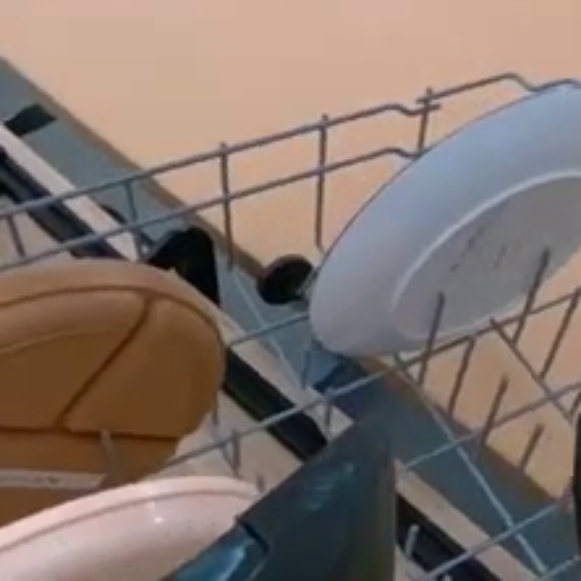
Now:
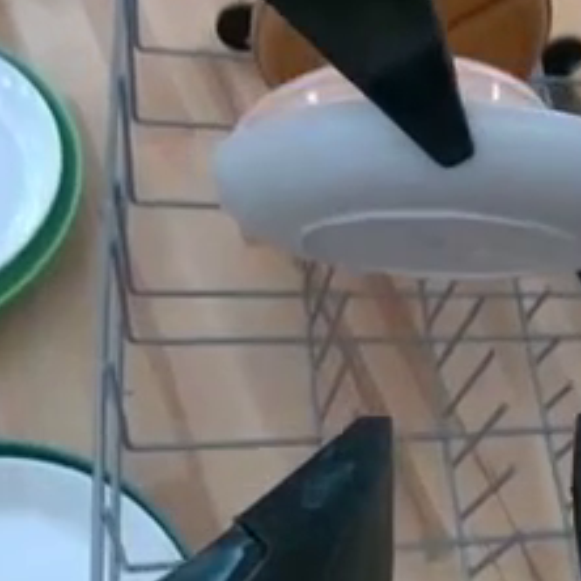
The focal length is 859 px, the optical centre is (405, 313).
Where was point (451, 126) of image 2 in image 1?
moved
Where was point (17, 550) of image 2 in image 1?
out of view
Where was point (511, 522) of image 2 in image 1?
out of view
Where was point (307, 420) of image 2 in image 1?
out of view
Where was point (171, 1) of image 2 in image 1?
out of view
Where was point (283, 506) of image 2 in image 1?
on the gripper
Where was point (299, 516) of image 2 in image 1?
on the gripper
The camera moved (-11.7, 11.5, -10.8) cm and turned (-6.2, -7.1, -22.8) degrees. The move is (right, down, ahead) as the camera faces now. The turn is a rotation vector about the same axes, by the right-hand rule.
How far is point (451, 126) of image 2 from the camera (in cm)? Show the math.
Same point in image 1: it moved, so can't triangulate
Depth by eye ≈ 26.8 cm
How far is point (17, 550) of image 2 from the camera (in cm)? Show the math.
Same point in image 1: out of view, so can't triangulate
Depth by eye ≈ 45.1 cm
